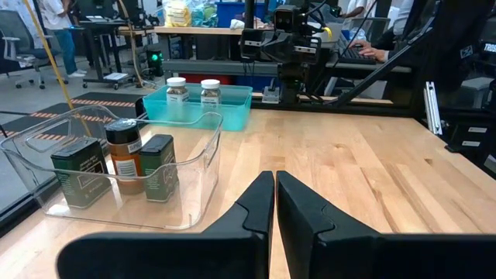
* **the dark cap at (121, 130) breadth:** 4.2cm
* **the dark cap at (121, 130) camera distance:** 34.3cm
